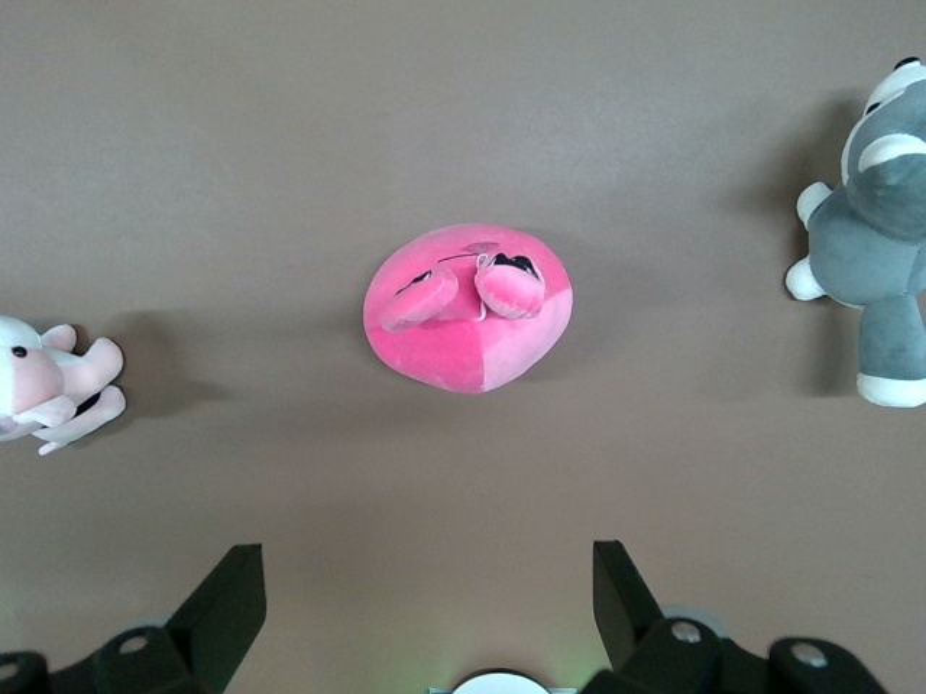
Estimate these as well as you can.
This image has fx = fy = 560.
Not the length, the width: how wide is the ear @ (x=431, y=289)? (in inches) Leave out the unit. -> 1.0
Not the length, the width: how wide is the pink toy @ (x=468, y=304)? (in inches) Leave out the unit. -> 6.4
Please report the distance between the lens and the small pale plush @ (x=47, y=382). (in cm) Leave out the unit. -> 50.8
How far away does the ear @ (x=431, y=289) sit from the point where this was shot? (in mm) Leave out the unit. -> 380
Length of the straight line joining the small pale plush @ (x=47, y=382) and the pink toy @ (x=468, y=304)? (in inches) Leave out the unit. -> 15.7
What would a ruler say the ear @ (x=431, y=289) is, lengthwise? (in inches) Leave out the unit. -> 2.4
